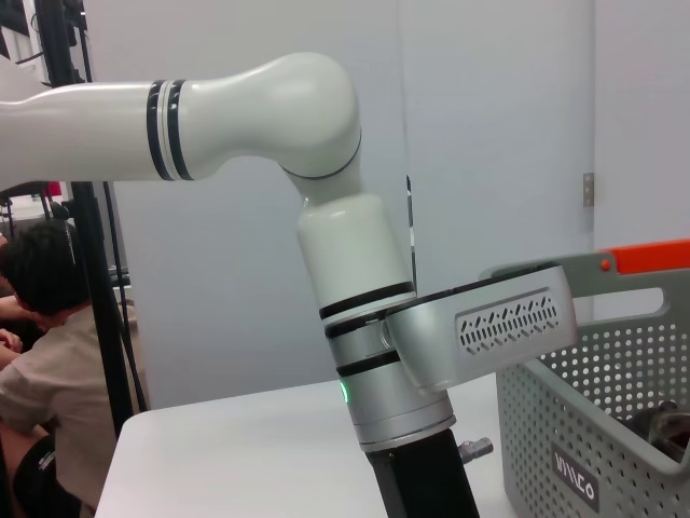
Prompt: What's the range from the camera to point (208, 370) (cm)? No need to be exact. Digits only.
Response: 92

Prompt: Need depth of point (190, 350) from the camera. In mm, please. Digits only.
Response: 908

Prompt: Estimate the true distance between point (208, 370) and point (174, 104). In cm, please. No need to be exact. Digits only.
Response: 61

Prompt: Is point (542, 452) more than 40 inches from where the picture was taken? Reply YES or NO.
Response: NO

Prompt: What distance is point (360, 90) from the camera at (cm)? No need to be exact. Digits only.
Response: 85

